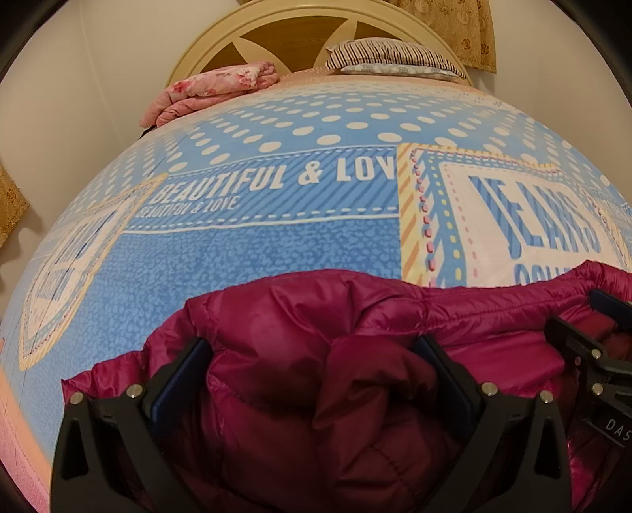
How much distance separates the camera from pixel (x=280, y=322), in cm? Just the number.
8.6
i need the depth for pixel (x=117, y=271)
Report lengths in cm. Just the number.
14.9
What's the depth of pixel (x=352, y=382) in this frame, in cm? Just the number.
7.6
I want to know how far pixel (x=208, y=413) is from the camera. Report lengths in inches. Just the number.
3.4
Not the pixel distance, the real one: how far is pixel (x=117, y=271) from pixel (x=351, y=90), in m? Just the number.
0.554
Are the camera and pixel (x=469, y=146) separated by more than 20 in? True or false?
False.
